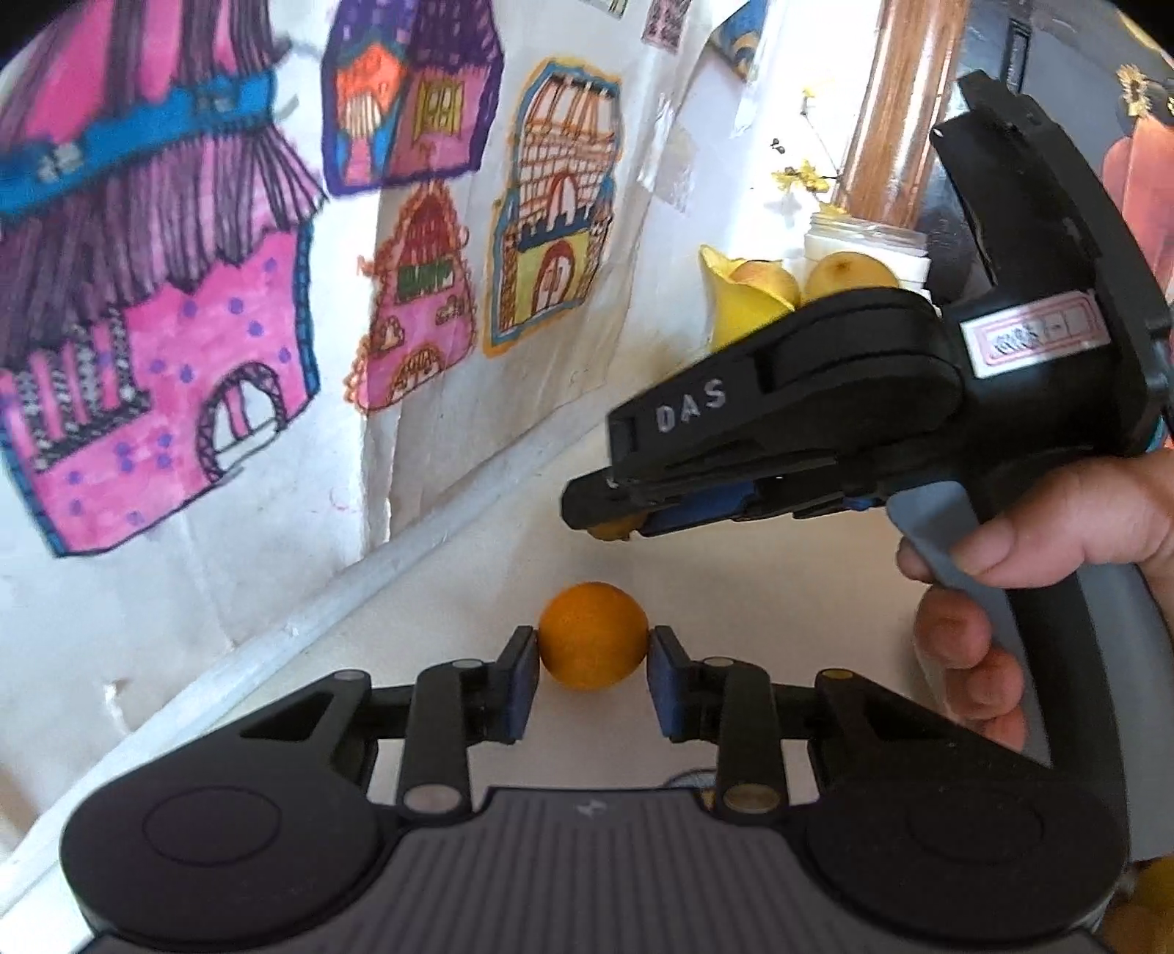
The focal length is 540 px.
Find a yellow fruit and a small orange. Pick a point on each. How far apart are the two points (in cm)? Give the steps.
Yellow fruit: at (837, 273), depth ~ 23.0 cm
Small orange: at (593, 630), depth ~ 14.0 cm
Difference in the image plane ~ 19.0 cm
Depth difference = 23.0 - 14.0 = 9.0 cm
Straight-line distance = sqrt(difference in the image plane**2 + depth difference**2) = sqrt(19.0**2 + 9.0**2) = 21.0 cm
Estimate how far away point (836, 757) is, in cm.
7.3
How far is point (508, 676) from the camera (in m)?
0.107
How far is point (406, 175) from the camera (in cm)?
10.5
